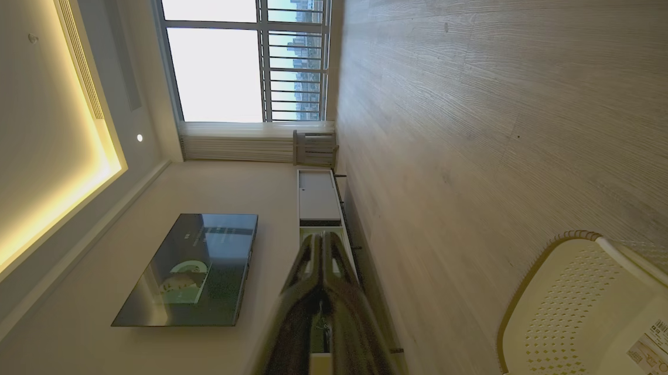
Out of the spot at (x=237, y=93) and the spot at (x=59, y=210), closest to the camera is the spot at (x=59, y=210).
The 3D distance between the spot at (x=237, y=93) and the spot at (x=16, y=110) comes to 8.1 feet.
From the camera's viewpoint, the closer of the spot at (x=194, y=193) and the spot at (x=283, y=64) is the spot at (x=194, y=193).
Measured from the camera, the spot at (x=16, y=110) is 7.0 feet away.
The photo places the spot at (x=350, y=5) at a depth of 9.3 feet.
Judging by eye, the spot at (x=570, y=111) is 1.8 feet from the camera.
